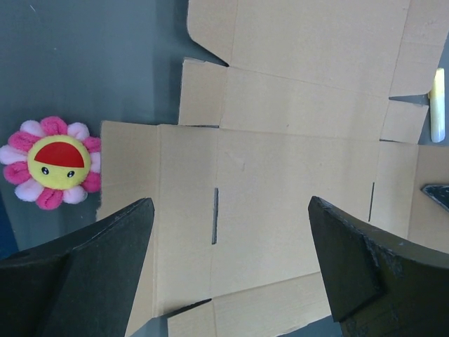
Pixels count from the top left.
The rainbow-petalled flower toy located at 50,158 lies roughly 137 millimetres from the fingertips.
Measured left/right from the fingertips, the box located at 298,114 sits 79 millimetres right.
